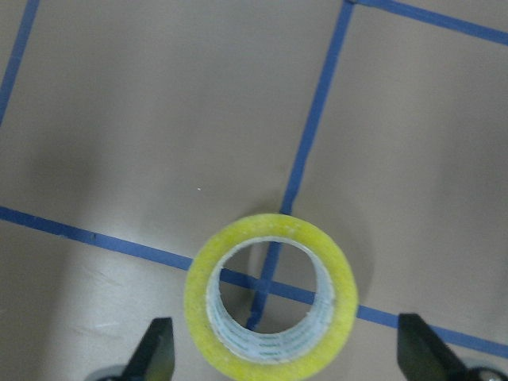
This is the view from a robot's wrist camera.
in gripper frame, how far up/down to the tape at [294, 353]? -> 56 mm down.
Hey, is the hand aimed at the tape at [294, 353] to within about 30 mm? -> No.
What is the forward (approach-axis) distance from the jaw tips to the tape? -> Approximately 77 mm.
